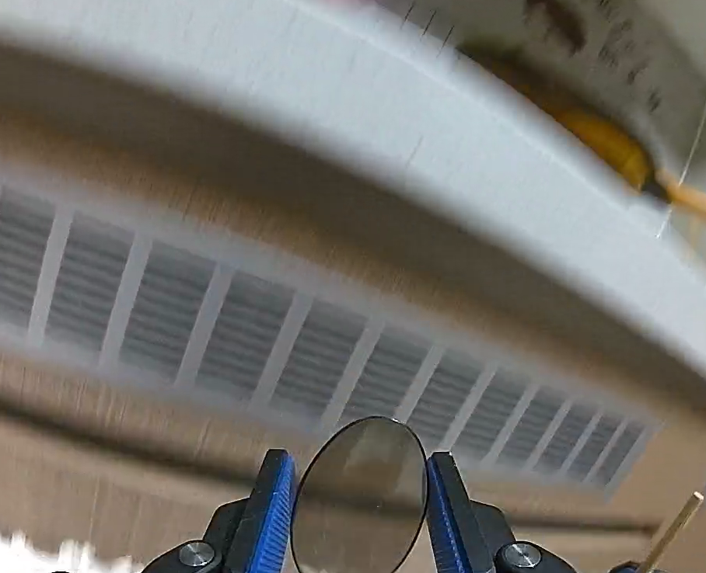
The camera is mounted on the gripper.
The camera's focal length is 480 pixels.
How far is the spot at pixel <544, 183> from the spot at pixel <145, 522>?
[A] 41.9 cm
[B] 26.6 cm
B
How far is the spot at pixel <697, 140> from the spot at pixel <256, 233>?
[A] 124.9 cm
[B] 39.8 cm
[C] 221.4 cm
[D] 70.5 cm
A
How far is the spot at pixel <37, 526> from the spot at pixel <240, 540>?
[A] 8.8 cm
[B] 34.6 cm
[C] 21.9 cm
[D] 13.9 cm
C
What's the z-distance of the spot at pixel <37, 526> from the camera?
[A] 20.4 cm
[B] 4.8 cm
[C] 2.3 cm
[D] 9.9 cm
A
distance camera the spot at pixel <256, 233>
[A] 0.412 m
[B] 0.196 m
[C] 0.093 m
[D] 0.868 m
B
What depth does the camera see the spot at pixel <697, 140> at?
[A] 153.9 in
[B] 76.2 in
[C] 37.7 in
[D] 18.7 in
C
